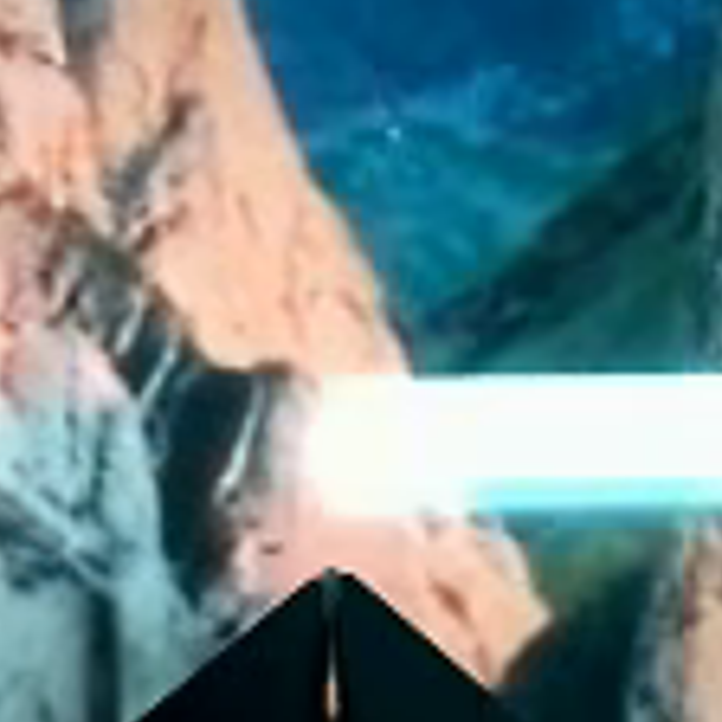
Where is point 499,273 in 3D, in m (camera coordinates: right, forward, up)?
(0.041, 0.465, 0.026)

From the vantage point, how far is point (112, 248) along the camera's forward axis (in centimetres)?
44.9

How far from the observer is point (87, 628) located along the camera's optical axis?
16.60 inches

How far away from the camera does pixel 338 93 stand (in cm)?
47.2

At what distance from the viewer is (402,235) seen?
1.521 feet

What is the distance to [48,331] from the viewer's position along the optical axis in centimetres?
44.1

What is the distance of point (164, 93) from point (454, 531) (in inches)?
6.15

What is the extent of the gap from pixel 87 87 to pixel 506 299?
140 millimetres

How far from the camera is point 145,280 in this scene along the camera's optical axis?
0.449 metres

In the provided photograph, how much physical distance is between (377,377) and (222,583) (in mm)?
75

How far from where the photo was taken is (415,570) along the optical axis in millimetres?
440

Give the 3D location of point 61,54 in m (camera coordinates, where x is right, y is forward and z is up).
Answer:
(-0.089, 0.462, 0.091)

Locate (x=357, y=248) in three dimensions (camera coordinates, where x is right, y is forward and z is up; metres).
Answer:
(-0.001, 0.460, 0.033)

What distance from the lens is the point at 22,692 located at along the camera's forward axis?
415mm

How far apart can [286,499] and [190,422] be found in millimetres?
35

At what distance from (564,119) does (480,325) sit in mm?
72

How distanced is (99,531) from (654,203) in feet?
0.640

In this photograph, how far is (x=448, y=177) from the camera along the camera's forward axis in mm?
470
